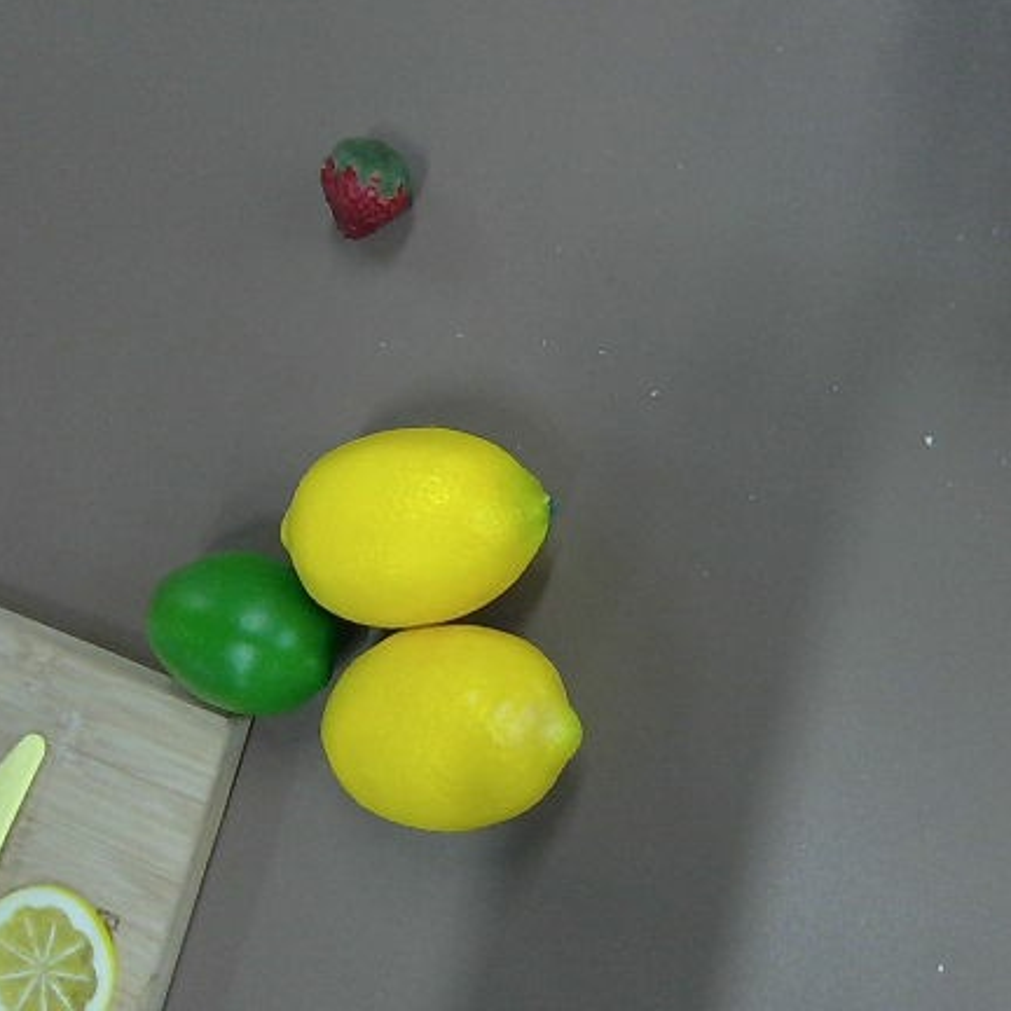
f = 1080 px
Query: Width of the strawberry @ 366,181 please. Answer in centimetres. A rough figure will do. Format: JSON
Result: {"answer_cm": 3}
